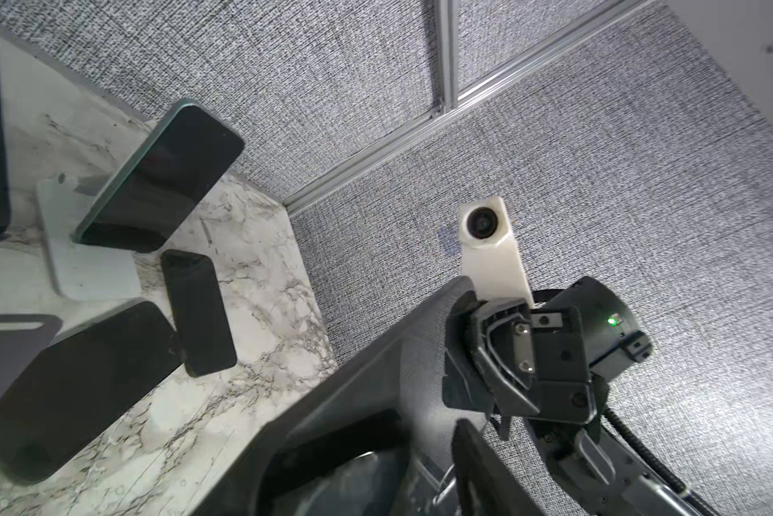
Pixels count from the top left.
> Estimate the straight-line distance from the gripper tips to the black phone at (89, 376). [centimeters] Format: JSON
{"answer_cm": 26.3}
